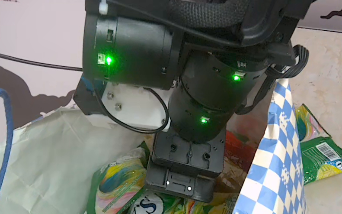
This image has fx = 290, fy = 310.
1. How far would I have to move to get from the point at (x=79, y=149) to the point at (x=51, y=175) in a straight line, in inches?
1.7 inches
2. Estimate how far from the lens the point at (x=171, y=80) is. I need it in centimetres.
19.7 centimetres
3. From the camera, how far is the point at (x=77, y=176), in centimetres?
38.6 centimetres
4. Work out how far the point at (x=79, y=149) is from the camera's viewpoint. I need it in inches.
14.7 inches
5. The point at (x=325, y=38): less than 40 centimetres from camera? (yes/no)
No
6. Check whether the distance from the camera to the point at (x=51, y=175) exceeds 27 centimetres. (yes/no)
Yes
